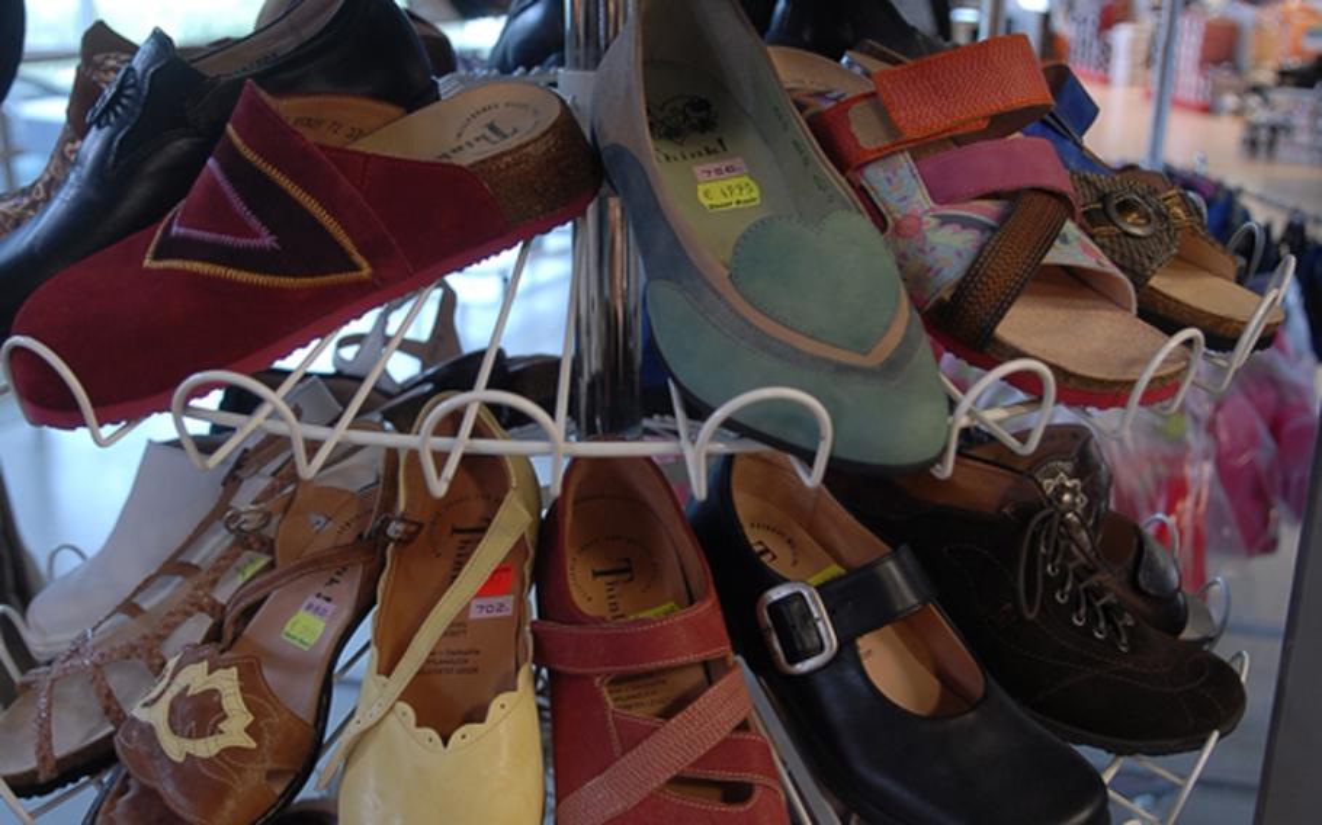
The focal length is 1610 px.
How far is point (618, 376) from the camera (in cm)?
81.7
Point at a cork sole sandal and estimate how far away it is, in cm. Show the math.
Location: (984, 215)
Opposite edges: (792, 50), (1144, 401)
Size in the image = √((1144 - 792)² + (401 - 50)²) = 497 px
Actual size ≈ 20.3 cm
Distance = focal length · actual size / size in the image = 1610 · 20.3 / 497 = 65.8 cm
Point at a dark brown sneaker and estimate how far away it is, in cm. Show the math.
Location: (1049, 596)
Opposite edges: (921, 474), (1200, 744)
Size in the image = √((1200 - 921)² + (744 - 474)²) = 388 px
Actual size ≈ 17.2 cm
Distance = focal length · actual size / size in the image = 1610 · 17.2 / 388 = 71.4 cm
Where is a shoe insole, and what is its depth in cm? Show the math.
Location: (1048, 295)
Opposite edges: (777, 48), (1161, 382)
Size in the image = √((1161 - 777)² + (382 - 48)²) = 509 px
Actual size ≈ 20.9 cm
Distance = focal length · actual size / size in the image = 1610 · 20.9 / 509 = 66.1 cm
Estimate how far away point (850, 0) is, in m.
0.875
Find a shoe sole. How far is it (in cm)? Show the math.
Location: (311, 330)
Opposite edges: (32, 421), (594, 195)
Size in the image = √((594 - 32)² + (421 - 195)²) = 606 px
Actual size ≈ 23.6 cm
Distance = focal length · actual size / size in the image = 1610 · 23.6 / 606 = 62.7 cm
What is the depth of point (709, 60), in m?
0.729
